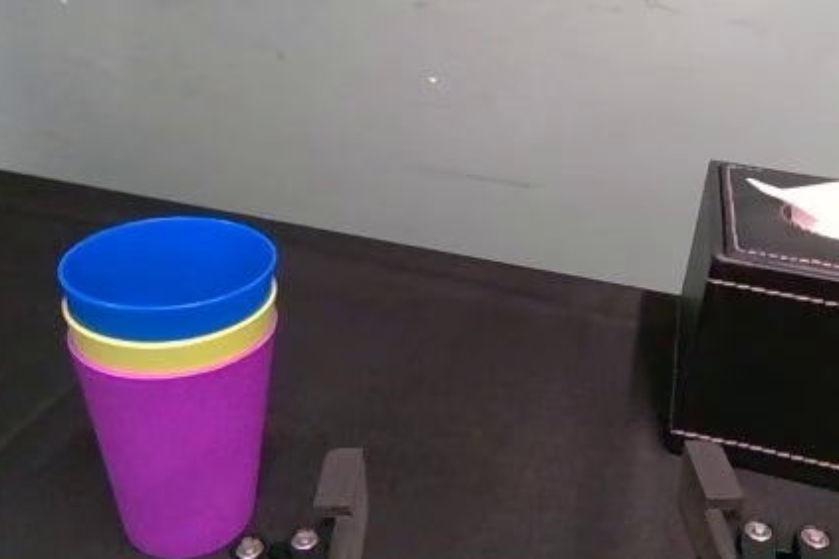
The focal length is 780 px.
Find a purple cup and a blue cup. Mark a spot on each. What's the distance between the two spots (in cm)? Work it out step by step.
Purple cup: at (179, 454), depth ≈ 23.8 cm
Blue cup: at (167, 274), depth ≈ 27.0 cm
Offset across the image ≈ 5.5 cm
Depth offset = 27.0 − 23.8 = 3.2 cm
Distance = √(offset across the image² + depth offset²) = √(5.5² + 3.2²) = 6.4 cm
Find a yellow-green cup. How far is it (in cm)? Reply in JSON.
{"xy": [167, 349], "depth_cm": 22.0}
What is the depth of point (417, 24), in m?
0.715
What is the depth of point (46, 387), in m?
0.341
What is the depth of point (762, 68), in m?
0.651
